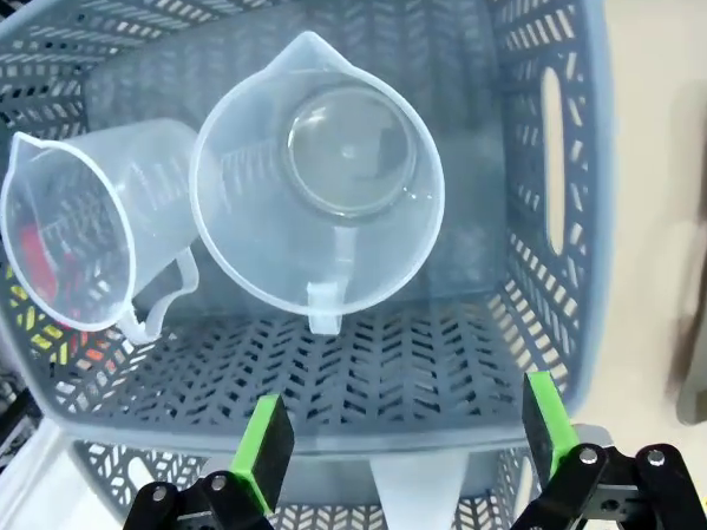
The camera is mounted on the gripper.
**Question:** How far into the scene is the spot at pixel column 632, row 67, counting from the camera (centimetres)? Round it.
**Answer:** 22 cm

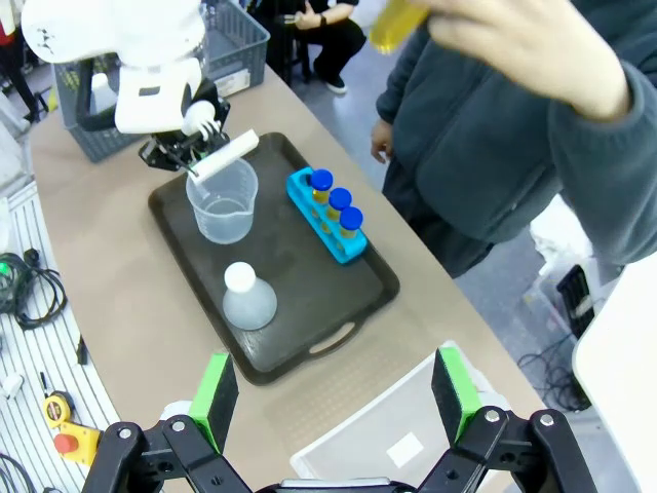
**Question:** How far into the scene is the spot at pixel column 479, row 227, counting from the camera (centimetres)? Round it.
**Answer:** 64 cm

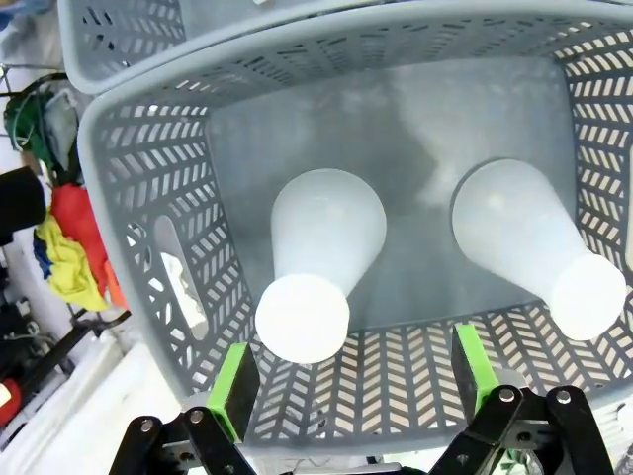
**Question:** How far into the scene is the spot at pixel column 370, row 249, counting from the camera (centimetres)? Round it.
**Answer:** 23 cm

